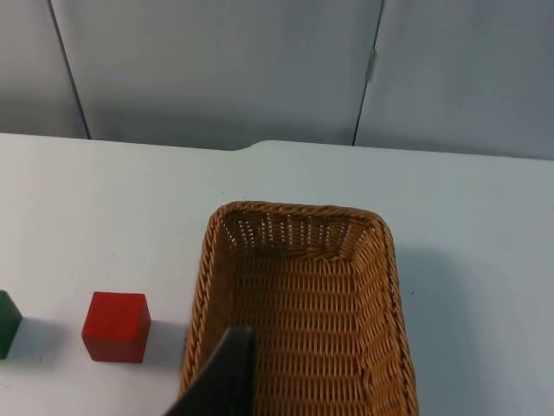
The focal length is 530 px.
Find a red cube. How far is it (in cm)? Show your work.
Pixel: (116, 328)
Endpoints: (114, 362), (117, 293)
Size in pixels = sqrt((117 - 114)**2 + (362 - 293)**2) = 69 px
True size ~ 6.7 cm
Distance = focal length * true size / size in pixels = 530 * 6.7 / 69 = 51.5 cm
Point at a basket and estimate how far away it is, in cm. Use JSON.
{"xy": [303, 273], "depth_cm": 60.3}
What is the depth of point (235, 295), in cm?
57.8
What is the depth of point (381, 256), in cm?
55.8
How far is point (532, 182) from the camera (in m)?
0.731
